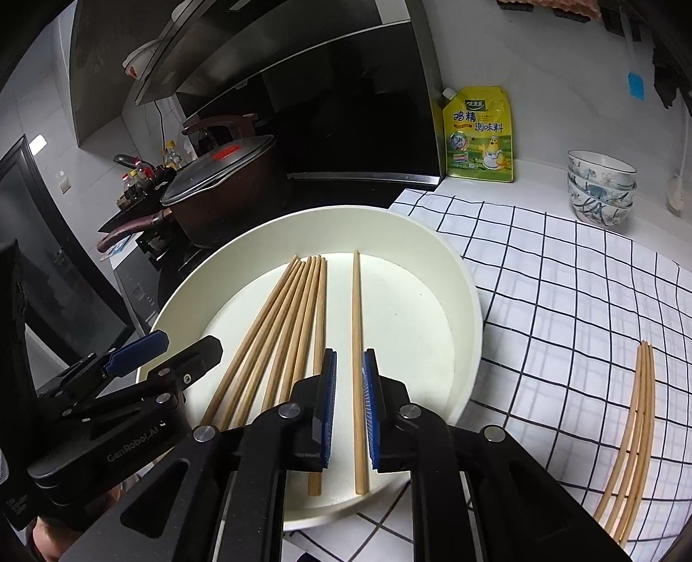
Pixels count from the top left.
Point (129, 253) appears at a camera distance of 72.7 centimetres.
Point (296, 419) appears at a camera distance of 7.4 centimetres.
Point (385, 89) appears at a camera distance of 36.8 centimetres.
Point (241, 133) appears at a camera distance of 34.2 centimetres.
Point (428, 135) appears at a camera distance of 39.1 centimetres.
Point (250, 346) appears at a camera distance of 24.5 centimetres.
